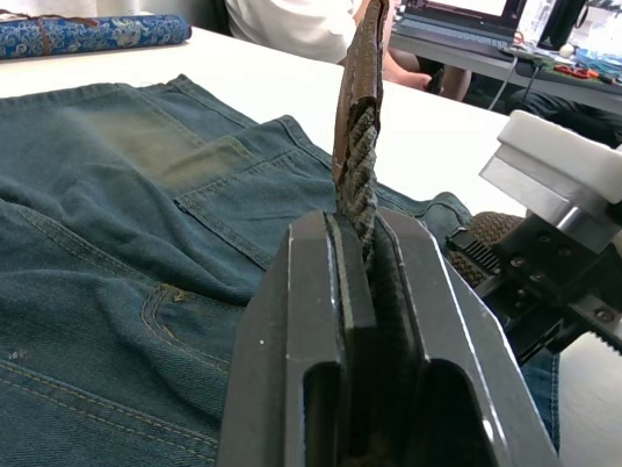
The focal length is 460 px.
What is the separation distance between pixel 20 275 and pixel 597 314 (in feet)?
0.868

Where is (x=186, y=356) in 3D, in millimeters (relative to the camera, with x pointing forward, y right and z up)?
(220, -60, -58)

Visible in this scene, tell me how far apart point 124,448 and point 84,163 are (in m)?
0.235

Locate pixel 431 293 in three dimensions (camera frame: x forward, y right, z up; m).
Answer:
(0.064, 0.017, -0.008)

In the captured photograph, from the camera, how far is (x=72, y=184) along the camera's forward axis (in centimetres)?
31.8

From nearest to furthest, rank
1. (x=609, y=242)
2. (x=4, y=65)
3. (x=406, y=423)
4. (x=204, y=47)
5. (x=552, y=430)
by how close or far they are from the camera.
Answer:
(x=406, y=423), (x=609, y=242), (x=552, y=430), (x=4, y=65), (x=204, y=47)

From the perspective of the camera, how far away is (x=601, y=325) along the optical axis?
170 millimetres

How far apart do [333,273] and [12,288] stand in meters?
0.219

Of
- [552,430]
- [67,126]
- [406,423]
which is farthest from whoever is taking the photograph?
[67,126]

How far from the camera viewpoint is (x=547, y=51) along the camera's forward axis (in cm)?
123.3

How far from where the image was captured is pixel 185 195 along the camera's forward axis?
34.6cm

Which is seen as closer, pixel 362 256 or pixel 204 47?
pixel 362 256

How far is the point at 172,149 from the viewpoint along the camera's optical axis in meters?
0.406

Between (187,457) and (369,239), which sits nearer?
(369,239)

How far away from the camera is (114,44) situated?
62.7cm

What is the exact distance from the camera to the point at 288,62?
0.756 metres

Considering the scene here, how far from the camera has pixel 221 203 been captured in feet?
1.143

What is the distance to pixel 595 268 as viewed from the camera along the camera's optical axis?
0.547ft

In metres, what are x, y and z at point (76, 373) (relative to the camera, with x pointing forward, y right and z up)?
(0.212, -0.109, -0.065)

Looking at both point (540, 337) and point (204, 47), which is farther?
point (204, 47)

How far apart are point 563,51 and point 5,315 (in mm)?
1436

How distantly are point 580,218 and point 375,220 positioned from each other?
0.107 m

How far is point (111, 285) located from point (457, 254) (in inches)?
7.04
